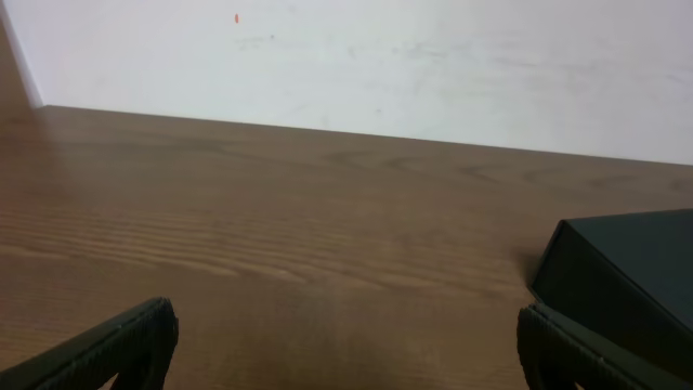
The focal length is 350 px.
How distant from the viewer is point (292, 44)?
545 mm

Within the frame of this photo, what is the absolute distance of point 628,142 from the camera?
1.944 ft

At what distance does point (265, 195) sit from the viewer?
436mm

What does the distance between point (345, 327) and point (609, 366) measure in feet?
0.78

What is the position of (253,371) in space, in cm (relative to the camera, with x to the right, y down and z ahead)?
(-6.8, 12.4, 24.7)

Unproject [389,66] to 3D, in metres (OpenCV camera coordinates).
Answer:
(0.063, -0.203, 0.553)

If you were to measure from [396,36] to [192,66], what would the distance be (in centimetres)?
33.3

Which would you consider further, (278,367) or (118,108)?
(118,108)

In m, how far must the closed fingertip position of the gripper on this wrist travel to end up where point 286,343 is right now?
0.20

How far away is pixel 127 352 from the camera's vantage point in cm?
7.6

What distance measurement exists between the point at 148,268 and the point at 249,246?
0.300 ft

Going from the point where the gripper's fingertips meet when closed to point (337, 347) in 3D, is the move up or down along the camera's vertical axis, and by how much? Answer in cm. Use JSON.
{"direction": "down", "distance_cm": 8.2}

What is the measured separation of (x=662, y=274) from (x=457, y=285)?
14.9 cm

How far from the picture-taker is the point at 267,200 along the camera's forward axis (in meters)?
0.42

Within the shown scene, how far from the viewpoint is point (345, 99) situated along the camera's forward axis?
0.58 meters

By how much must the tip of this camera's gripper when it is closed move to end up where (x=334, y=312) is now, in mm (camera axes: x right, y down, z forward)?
(-12, 64, 199)

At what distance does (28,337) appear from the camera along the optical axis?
0.26 meters

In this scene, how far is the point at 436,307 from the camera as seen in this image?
30.8cm

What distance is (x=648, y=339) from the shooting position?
0.22 metres

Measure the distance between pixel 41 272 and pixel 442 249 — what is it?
37.6 cm

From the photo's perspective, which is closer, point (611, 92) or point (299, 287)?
point (299, 287)

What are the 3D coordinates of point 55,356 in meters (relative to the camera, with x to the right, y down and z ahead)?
(-0.052, 0.029, 0.062)

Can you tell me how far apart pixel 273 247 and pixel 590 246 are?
0.28 meters

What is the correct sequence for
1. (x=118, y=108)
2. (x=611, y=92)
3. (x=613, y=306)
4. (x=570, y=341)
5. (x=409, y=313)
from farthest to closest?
1. (x=118, y=108)
2. (x=611, y=92)
3. (x=409, y=313)
4. (x=613, y=306)
5. (x=570, y=341)

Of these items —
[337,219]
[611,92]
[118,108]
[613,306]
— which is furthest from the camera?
[118,108]

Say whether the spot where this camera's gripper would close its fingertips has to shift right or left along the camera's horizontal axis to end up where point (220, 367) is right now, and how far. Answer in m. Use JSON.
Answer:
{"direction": "left", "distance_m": 0.090}

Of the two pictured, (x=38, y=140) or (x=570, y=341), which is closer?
(x=570, y=341)
